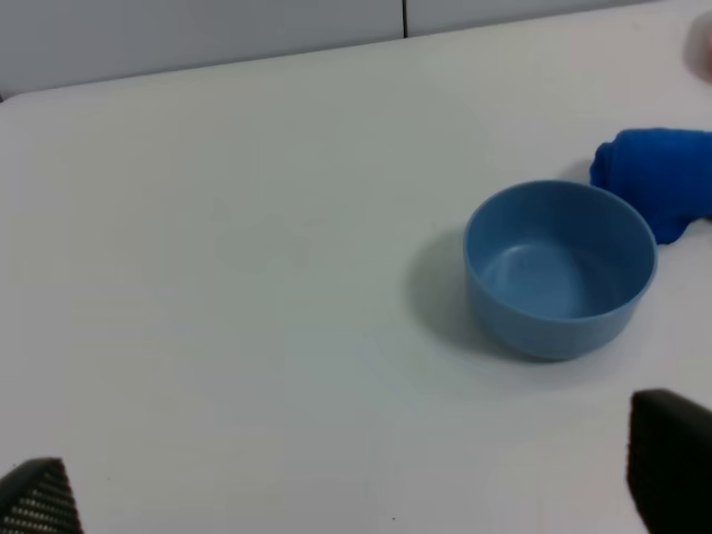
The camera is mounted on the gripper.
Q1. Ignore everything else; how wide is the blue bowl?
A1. approx. 10.7 centimeters

